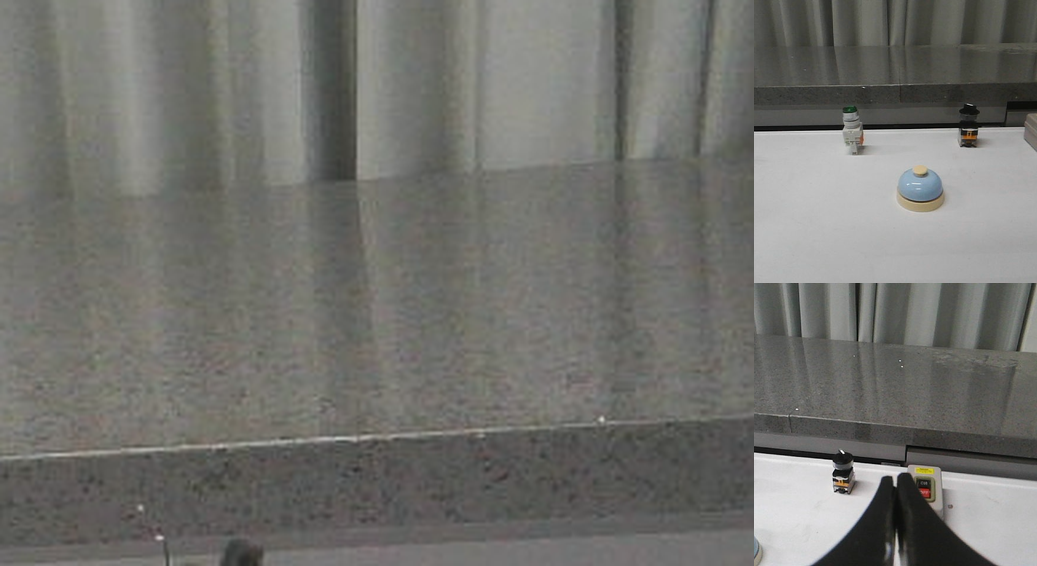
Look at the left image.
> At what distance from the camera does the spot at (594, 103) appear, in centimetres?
Around 117.6 cm.
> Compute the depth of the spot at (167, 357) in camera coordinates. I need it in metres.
0.642 m from the camera.
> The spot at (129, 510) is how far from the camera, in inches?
Around 20.3 in.
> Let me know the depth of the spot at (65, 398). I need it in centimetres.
It's roughly 58.6 cm from the lens.
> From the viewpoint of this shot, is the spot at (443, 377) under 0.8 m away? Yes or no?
Yes
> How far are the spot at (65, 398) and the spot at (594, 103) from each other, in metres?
0.704 m or so.
